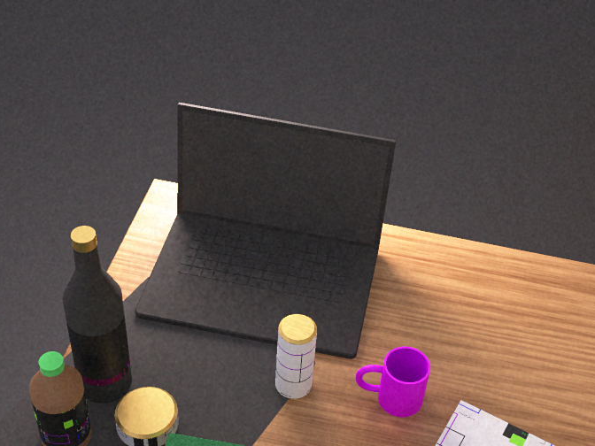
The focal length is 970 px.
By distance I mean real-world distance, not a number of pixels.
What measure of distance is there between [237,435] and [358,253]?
1.291ft

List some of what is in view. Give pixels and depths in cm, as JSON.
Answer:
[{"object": "can", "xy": [295, 356], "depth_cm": 132.5}, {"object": "laptop", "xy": [271, 228], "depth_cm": 162.7}, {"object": "bottle", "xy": [96, 323], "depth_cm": 126.0}]

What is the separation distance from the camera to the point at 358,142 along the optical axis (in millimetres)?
1493

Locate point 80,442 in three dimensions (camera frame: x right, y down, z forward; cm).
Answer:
(-29.2, 29.4, 131.1)

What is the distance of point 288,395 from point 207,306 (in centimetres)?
20.5

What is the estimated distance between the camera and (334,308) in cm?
151.1

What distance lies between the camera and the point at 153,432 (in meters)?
1.309

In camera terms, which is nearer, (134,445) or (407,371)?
(134,445)

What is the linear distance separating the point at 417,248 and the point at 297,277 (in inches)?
8.69

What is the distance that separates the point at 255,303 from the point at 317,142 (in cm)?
26.8

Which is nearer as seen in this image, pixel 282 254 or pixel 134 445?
pixel 134 445

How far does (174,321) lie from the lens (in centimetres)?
147.9

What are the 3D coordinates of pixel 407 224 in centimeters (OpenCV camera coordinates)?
(32.7, 0.4, 286.6)

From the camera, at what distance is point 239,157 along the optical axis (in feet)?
5.098

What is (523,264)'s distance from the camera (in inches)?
63.64

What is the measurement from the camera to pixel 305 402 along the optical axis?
139.8 cm

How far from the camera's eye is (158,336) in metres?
1.470
